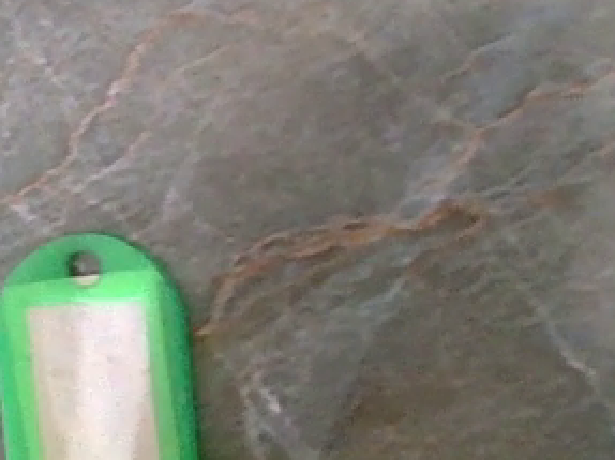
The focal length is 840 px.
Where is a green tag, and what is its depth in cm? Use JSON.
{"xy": [91, 328], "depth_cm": 9.2}
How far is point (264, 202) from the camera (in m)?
0.088
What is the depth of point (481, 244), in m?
0.083
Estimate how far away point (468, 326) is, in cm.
8.5
